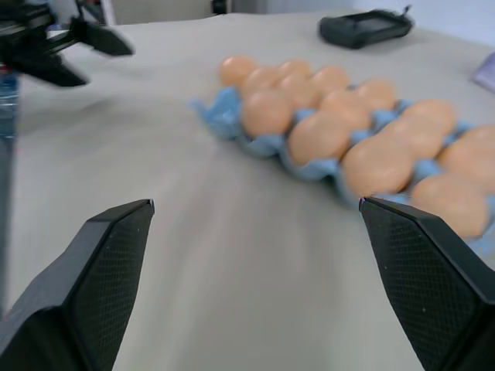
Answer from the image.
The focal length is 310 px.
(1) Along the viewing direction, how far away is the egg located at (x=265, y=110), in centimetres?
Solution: 23.6
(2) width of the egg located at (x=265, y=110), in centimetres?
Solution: 4.0
